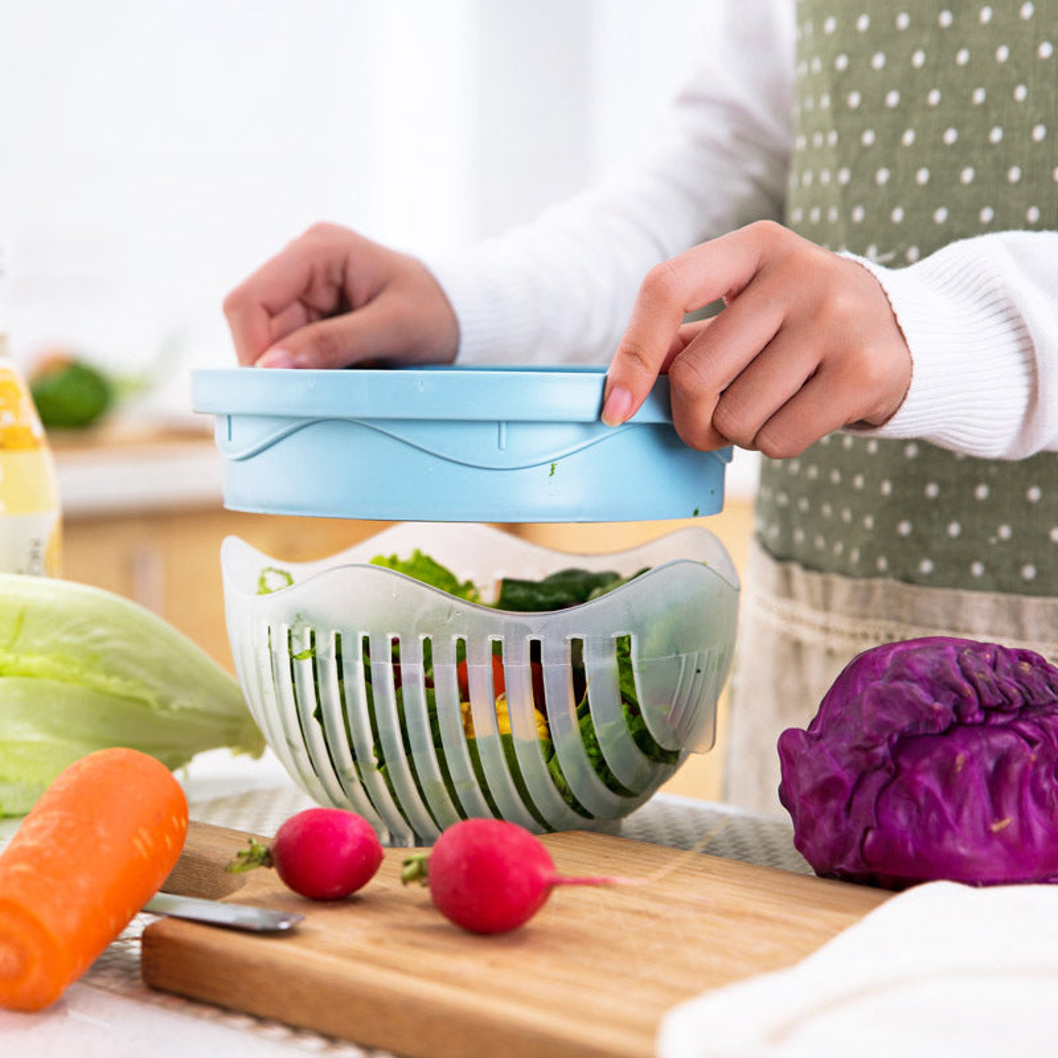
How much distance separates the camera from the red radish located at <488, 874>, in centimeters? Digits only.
64.6

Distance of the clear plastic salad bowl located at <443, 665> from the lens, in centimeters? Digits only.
74.0

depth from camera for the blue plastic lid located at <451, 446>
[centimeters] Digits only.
70.6

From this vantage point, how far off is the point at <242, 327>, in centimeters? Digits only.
89.9

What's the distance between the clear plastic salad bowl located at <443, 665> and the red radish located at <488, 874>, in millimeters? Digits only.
113

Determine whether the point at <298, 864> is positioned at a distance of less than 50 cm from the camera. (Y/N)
N.

